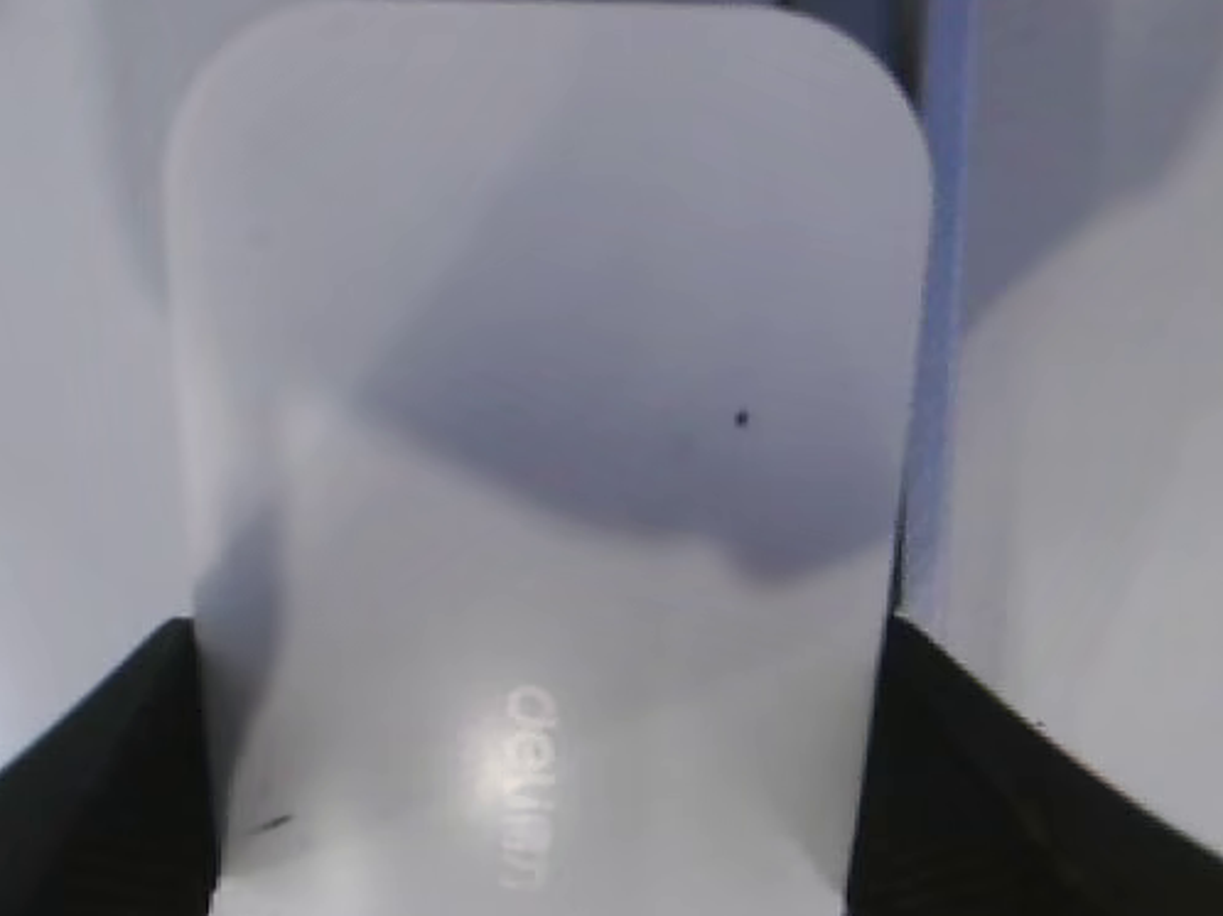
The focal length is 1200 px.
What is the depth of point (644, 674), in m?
0.107
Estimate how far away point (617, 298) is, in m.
0.097
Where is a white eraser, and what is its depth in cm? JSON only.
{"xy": [536, 384], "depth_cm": 9.9}
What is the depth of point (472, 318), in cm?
9.8
